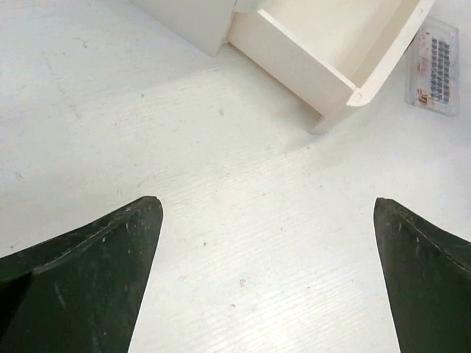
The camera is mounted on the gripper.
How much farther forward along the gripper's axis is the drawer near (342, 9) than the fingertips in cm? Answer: 32.8 cm in the pointing direction.
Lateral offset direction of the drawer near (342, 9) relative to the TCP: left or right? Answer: Right!
